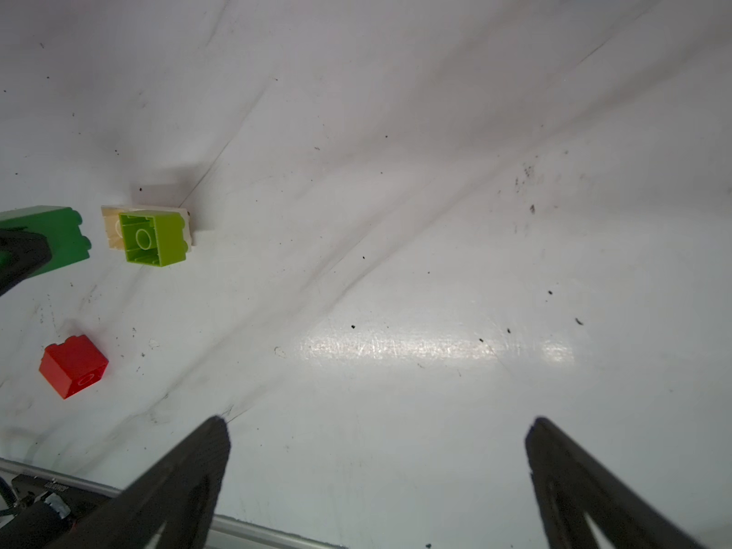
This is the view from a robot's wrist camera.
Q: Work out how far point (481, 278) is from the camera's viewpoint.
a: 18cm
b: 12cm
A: a: 18cm
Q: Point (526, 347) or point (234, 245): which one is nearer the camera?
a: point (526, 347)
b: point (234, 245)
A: a: point (526, 347)
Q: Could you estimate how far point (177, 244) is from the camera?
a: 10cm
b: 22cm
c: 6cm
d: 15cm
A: b: 22cm
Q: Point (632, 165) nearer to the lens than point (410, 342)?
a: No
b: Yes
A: b: Yes
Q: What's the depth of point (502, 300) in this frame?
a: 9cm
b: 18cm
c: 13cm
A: b: 18cm
